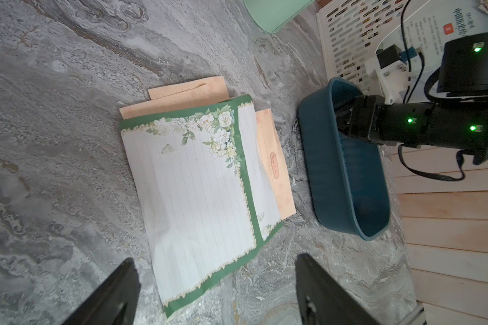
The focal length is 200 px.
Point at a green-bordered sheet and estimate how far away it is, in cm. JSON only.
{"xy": [211, 214], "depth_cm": 20.8}
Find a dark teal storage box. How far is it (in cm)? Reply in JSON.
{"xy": [349, 195], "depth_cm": 28.1}
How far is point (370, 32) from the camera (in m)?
0.400
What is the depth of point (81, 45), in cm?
18.1
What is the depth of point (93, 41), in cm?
18.8
